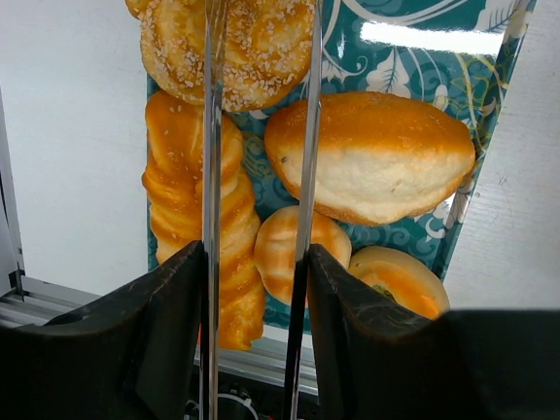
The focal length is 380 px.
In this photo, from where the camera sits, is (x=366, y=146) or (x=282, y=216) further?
(x=282, y=216)

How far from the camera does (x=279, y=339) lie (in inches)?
15.65

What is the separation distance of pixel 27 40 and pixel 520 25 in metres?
0.396

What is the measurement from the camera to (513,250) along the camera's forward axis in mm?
317

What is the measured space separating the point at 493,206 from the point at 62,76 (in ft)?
1.270

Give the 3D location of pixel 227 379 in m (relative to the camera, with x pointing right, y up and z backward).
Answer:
(-0.058, -0.189, -0.423)

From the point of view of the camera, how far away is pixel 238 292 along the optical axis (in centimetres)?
32.8

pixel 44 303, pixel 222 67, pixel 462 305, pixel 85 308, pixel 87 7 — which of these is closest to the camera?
pixel 85 308

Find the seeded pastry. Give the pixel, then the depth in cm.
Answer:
(258, 59), 21.9 cm

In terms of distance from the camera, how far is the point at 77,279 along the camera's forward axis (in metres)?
0.419

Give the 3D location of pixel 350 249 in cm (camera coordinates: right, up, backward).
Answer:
(5.7, -3.2, -31.0)

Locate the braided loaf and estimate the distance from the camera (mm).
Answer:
(175,195), 309 mm

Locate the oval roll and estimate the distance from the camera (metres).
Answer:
(374,157), 0.243 metres

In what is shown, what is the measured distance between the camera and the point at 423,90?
11.15 inches

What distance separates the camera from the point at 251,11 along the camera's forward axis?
0.722ft

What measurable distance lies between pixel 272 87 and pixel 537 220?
0.237 m

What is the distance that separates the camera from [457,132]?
10.18 inches

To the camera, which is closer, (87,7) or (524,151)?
(524,151)

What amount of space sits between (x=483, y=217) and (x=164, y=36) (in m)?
0.273

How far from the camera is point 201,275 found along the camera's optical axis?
0.139 metres
